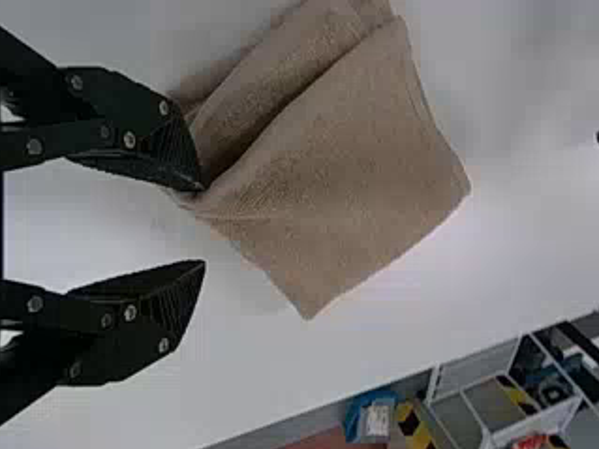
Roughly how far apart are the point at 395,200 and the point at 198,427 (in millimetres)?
323

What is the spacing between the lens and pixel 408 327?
1.548ft

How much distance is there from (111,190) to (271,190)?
10.8cm

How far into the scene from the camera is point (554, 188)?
1.399ft

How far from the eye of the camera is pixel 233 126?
272 mm

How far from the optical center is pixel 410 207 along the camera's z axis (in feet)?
1.071

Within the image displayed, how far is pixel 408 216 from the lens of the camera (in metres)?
0.330

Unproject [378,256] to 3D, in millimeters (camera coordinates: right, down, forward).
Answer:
(67, 27, 342)

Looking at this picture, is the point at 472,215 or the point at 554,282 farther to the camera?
the point at 554,282

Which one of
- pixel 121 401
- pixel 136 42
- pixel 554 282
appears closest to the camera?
pixel 136 42

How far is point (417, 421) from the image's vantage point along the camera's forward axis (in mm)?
2056

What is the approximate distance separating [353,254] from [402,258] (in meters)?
0.097

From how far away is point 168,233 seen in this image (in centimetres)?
31.8

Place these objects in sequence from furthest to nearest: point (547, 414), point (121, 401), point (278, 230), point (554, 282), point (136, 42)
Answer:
point (547, 414)
point (554, 282)
point (121, 401)
point (278, 230)
point (136, 42)

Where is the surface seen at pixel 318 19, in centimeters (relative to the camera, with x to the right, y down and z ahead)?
(1.2, -13.0, 25.8)

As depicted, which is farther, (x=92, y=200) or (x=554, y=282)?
(x=554, y=282)

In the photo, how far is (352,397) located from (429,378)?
0.445 metres

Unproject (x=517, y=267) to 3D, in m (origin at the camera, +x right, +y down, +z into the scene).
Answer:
(0.271, 0.054, 0.480)

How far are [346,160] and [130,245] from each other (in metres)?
0.170

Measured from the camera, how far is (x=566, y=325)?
192.0 centimetres

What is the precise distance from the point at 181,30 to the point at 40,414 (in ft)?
1.101

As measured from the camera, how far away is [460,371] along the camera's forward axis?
6.759 ft

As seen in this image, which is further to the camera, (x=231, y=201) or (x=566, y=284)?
(x=566, y=284)
